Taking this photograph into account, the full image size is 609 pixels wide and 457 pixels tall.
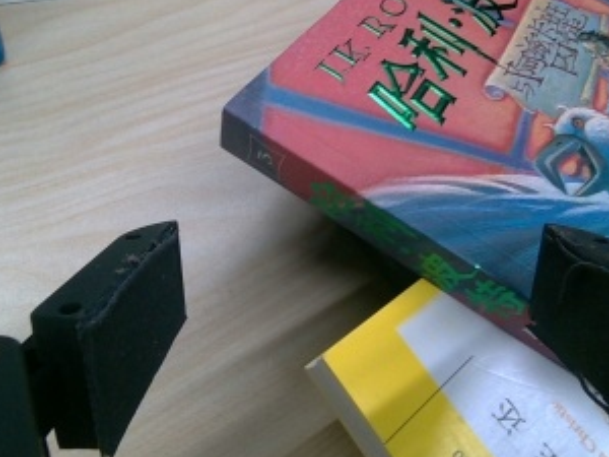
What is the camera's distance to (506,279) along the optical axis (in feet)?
0.29

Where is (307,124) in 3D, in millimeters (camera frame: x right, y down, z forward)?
(1, -23, 99)

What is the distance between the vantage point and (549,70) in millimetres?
145

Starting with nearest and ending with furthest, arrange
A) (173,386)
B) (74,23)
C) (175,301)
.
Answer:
(175,301)
(173,386)
(74,23)

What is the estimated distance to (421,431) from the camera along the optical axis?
0.10 m

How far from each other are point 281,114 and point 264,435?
0.10 meters

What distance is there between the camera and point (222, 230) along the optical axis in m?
0.17

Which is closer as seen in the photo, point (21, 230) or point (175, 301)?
point (175, 301)

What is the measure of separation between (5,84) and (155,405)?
0.14 meters

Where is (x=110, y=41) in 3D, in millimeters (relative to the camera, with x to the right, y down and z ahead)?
(-87, -84, 198)

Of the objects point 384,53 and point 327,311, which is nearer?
point 384,53

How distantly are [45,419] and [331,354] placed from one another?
0.06m

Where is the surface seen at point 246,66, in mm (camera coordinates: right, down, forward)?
(-28, -78, 210)

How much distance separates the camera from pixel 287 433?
0.14m

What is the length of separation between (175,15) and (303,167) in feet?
0.52

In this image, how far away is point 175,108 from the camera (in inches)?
7.42

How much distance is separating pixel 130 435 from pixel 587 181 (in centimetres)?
15.2

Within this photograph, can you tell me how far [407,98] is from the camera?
111 millimetres

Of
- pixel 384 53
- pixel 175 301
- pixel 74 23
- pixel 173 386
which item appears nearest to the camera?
pixel 175 301

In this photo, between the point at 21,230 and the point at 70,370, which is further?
the point at 21,230

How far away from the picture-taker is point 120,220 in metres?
0.16

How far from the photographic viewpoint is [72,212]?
15.6cm

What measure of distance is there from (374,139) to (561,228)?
43 millimetres
